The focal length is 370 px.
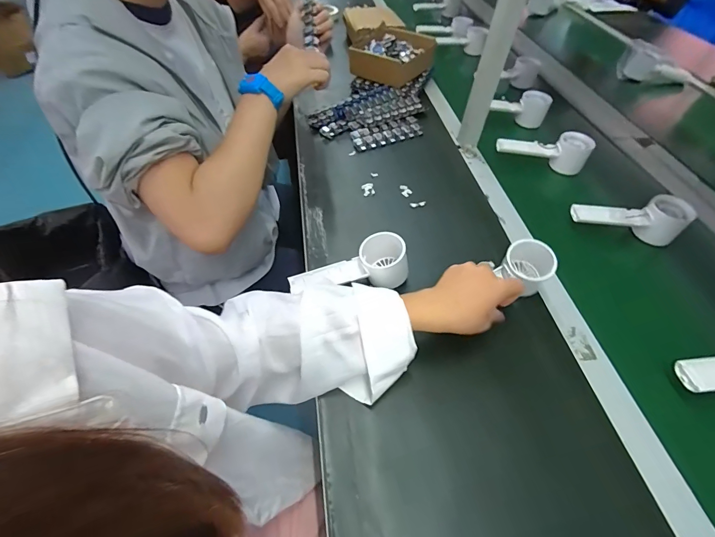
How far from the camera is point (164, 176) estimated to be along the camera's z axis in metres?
0.439

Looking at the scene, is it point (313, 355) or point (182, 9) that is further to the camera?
point (182, 9)

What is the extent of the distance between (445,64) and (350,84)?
434 millimetres

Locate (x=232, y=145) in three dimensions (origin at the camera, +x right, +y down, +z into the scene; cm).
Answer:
(-15.6, -15.3, 45.8)

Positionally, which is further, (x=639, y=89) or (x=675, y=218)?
(x=639, y=89)

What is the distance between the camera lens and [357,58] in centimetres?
81.2

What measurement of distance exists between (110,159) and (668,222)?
28.83 inches

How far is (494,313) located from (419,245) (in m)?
0.169

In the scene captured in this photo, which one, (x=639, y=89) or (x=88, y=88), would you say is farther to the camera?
(x=639, y=89)

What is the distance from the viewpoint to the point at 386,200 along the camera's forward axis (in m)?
0.602

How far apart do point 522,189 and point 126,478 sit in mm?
746

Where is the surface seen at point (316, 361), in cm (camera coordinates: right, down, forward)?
(-4.3, 9.7, 38.3)

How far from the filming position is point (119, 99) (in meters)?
0.417

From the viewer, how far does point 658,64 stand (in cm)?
92.3

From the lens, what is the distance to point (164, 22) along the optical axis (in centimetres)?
52.4

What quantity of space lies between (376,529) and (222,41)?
0.770m

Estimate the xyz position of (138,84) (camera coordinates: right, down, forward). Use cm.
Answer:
(-25.3, -21.3, 42.5)

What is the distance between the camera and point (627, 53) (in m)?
0.948

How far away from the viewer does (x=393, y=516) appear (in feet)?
1.097

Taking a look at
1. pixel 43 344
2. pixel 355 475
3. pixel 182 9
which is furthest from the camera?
pixel 182 9

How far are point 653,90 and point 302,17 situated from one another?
929 millimetres

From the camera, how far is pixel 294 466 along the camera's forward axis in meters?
0.448

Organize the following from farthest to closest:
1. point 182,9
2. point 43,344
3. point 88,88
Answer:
1. point 182,9
2. point 88,88
3. point 43,344
